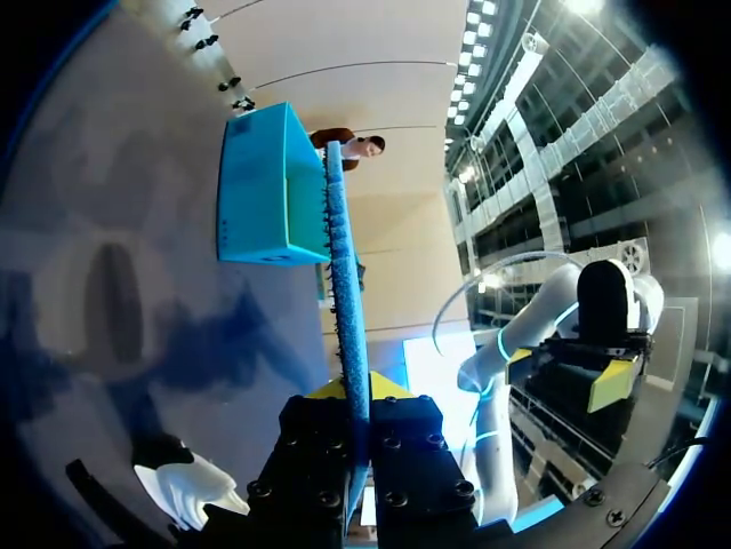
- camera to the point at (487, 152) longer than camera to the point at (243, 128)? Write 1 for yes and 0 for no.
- 1
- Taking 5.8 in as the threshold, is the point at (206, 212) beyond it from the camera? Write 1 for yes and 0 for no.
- 1
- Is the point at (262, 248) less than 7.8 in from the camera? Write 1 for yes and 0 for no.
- 0
